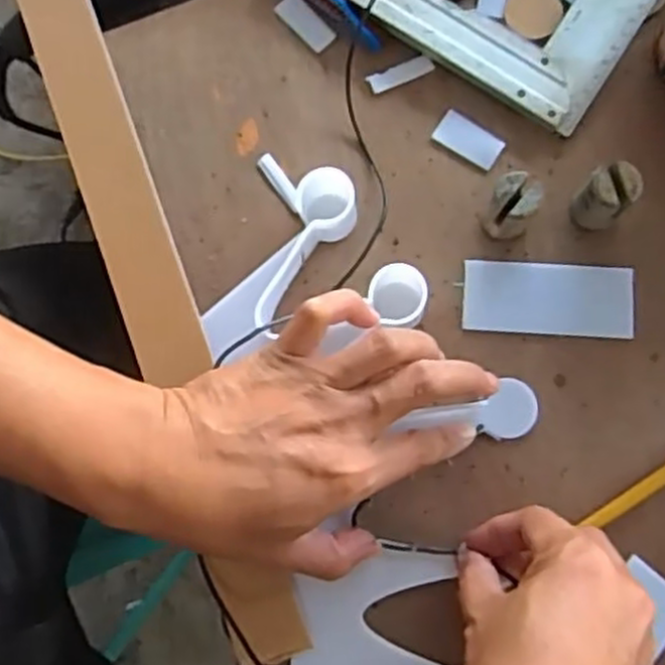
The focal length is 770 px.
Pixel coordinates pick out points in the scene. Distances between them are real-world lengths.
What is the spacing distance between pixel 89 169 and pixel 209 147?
0.07 meters

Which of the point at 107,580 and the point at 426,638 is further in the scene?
the point at 107,580

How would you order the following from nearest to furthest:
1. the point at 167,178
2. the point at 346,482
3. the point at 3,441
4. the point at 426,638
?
the point at 3,441 < the point at 346,482 < the point at 426,638 < the point at 167,178

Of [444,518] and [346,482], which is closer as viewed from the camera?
[346,482]

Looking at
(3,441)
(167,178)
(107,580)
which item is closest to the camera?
(3,441)

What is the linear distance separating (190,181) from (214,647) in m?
0.91

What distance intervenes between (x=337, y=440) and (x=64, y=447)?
0.374 feet

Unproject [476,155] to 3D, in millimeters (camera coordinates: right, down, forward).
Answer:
(83, -102, 434)

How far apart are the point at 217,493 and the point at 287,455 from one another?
0.111 ft

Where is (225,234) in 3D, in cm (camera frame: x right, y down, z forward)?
(-6.1, -5.6, 43.8)

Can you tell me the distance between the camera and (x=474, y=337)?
42.2cm

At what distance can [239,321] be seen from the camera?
434mm

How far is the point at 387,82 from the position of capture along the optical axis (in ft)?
1.45

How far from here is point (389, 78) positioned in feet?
1.45

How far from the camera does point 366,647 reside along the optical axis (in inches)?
16.05

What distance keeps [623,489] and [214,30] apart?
0.35 m

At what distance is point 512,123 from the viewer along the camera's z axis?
43.2 centimetres

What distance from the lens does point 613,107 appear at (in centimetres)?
42.5

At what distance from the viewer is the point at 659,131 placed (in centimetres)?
42.4

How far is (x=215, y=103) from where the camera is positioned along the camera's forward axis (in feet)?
1.47

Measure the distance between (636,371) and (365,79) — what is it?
227 millimetres

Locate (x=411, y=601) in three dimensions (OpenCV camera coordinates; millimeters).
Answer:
(41, 139, 408)
